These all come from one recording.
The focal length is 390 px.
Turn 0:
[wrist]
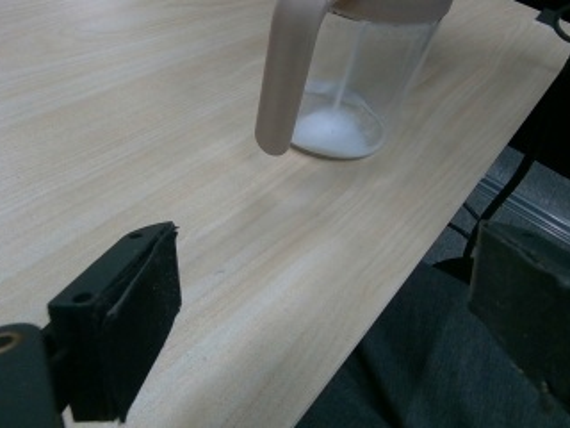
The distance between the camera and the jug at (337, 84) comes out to 6.9 inches.
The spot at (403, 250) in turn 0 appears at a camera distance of 7.0 inches.
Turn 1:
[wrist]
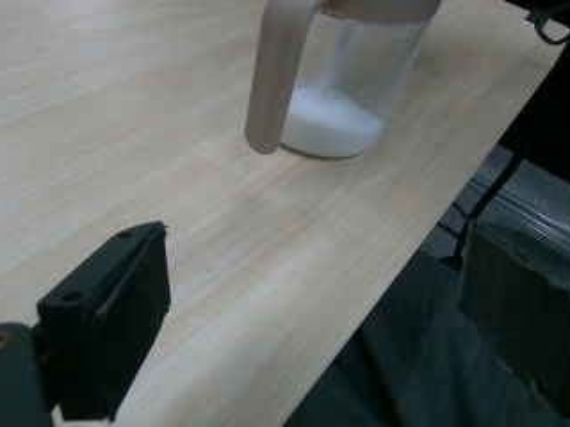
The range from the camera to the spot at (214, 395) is 4.9 inches.
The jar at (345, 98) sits 7.2 inches from the camera.
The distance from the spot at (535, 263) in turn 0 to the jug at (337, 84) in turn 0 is 4.9 inches.
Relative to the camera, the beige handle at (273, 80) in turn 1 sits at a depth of 5.8 inches.
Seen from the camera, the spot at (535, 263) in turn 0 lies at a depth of 2.9 inches.
